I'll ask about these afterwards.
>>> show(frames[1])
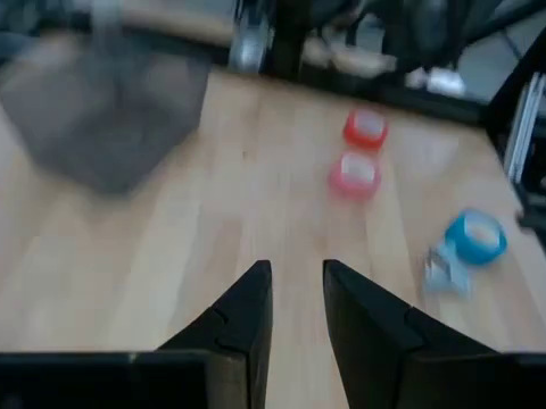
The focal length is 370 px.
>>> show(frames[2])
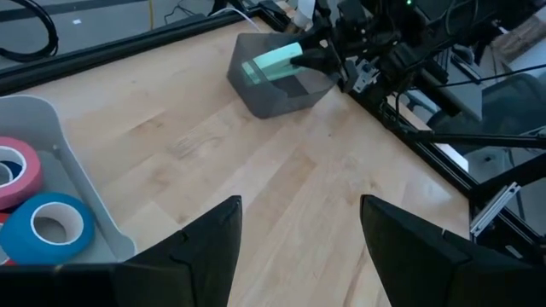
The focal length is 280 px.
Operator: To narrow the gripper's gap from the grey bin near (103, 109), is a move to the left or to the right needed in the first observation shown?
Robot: Left.
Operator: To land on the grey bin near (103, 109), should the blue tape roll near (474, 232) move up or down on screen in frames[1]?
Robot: Up.
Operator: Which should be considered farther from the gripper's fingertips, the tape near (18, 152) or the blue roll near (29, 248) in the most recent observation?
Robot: The tape.
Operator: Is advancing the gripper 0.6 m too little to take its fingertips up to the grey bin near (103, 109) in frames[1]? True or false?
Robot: False.
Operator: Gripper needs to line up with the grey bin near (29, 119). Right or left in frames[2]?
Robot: Left.
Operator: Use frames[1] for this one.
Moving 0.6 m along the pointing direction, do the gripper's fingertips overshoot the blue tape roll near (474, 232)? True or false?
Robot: True.
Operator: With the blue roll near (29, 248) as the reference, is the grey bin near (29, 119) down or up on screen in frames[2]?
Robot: Up.
